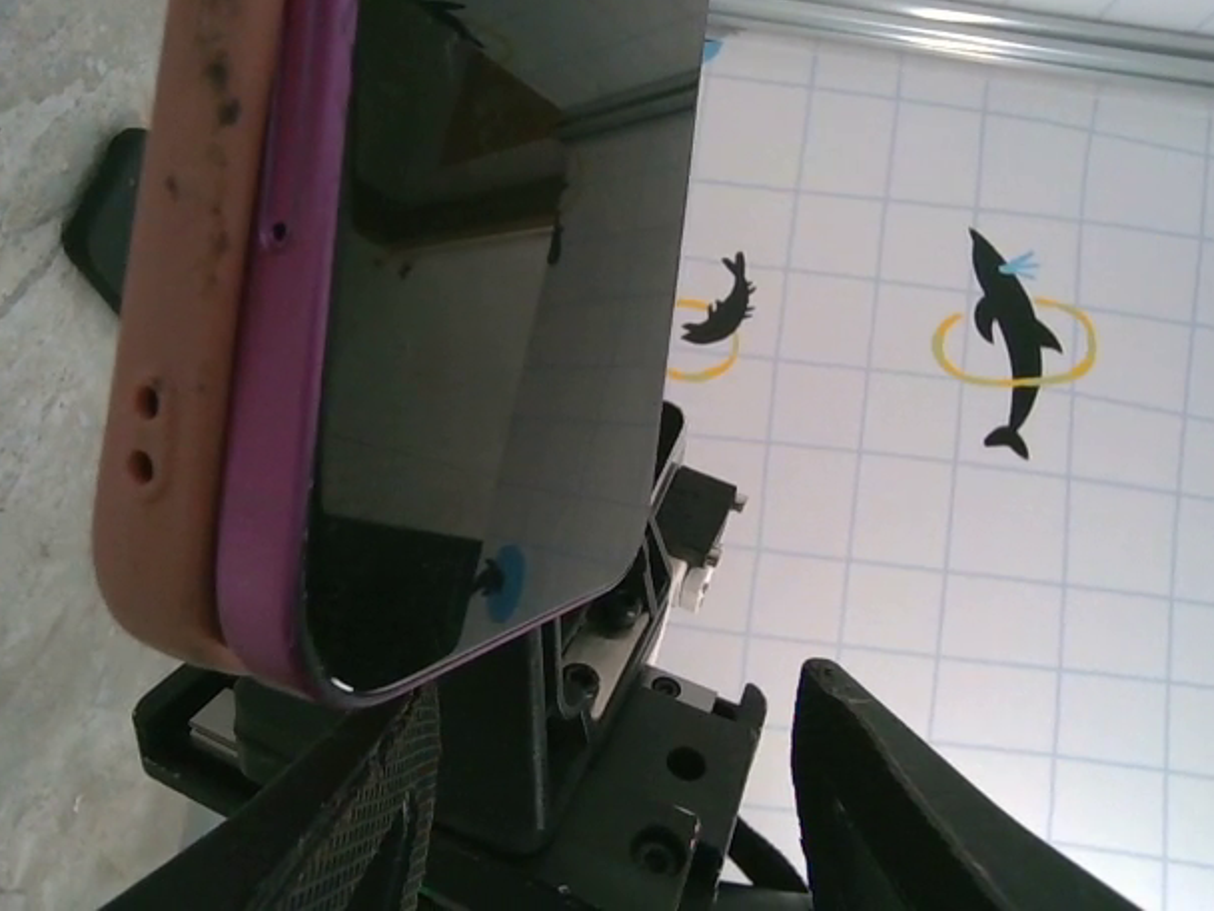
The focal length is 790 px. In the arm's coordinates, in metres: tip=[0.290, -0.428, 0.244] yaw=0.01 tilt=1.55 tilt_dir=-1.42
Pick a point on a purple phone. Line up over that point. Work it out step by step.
Purple phone: pixel (492, 312)
Going straight down, the gripper lands at: (520, 693)
Gap right in the picture ≈ 0.048 m (as if seen from straight overhead; perspective puts the point's pixel left of the landing spot)
Gap up in the picture ≈ 0.010 m
Picture right, in the arm's axes = (cos(yaw), sin(yaw)) = (cos(0.01), sin(0.01)) = (1.000, 0.010)
Picture up, in the arm's axes = (-sin(yaw), cos(yaw)) = (-0.010, 1.000)
Move = gap right × picture right + gap up × picture up = 0.048 × (1.000, 0.010) + 0.010 × (-0.010, 1.000) = (0.048, 0.010) m
Goal = tip + move = (0.290, -0.428) + (0.048, 0.010) = (0.338, -0.418) m
Length of the move = √(0.048² + 0.010²) = 0.049 m
Lined up before the move (within 0.02 m)? 0.049 ≥ 0.02, so no
